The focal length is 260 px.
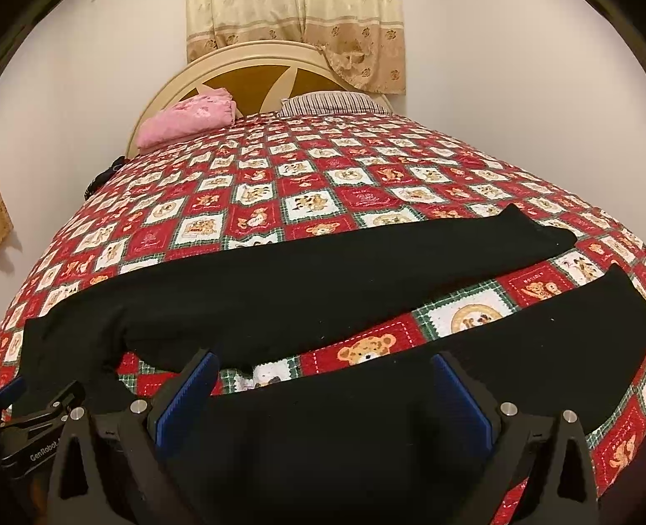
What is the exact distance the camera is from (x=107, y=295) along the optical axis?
25.2 cm

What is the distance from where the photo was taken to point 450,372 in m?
0.09

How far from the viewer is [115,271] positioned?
0.988 feet

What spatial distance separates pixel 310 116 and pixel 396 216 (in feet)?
3.55

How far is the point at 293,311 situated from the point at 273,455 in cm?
12.0

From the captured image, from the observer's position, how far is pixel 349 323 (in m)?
0.19

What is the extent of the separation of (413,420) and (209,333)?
0.18 meters

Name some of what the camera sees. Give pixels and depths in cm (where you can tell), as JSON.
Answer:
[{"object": "pink folded cloth", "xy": [187, 120], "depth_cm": 105.3}, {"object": "cream headboard", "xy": [245, 58]}, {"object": "striped pillow", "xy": [332, 102], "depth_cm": 122.3}, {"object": "red patchwork bedspread", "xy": [320, 179], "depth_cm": 46.5}]

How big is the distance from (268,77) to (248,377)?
5.639ft

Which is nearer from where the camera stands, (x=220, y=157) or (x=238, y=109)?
(x=220, y=157)

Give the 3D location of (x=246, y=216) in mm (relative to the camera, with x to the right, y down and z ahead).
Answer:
(-119, -72, 382)

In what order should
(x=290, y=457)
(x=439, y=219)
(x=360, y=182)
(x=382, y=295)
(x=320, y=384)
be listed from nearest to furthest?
(x=290, y=457), (x=320, y=384), (x=382, y=295), (x=439, y=219), (x=360, y=182)

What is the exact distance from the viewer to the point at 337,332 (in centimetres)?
19.0

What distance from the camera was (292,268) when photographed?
0.26m

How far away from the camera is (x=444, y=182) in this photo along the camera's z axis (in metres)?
0.47

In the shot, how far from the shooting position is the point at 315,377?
165 mm

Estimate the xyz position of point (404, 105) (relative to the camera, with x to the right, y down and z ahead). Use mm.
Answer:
(600, -1170, 1568)

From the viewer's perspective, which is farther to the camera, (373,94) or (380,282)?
(373,94)
